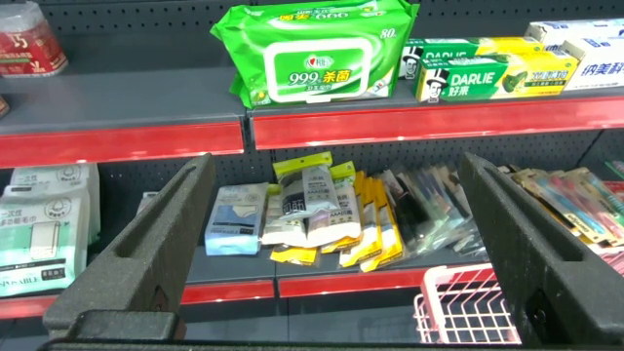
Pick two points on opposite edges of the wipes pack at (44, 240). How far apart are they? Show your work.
True size ≈ 22.0 cm
Edge pixels: (44, 183), (44, 290)
Apparent size = 290 - 183 = 107 px
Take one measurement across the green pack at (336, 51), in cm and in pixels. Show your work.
True size ≈ 18.0 cm
Edge pixels: (232, 57), (402, 48)
Apparent size = √((402 - 232)² + (57 - 48)²) = 170 px
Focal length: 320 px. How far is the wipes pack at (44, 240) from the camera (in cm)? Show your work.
Depth = focal length × true size / apparent size = 320 × 22.0 / 107 = 65.8 cm
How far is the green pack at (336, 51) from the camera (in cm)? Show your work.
Depth = focal length × true size / apparent size = 320 × 18.0 / 170 = 33.9 cm
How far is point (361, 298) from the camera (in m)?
0.978
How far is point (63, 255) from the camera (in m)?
0.598
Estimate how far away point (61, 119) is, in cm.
38.3
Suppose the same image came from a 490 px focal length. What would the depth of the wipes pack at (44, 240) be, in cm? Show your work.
Depth = focal length × true size / apparent size = 490 × 22.0 / 107 = 100.7 cm
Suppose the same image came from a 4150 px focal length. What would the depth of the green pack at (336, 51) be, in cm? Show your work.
Depth = focal length × true size / apparent size = 4150 × 18.0 / 170 = 439.4 cm
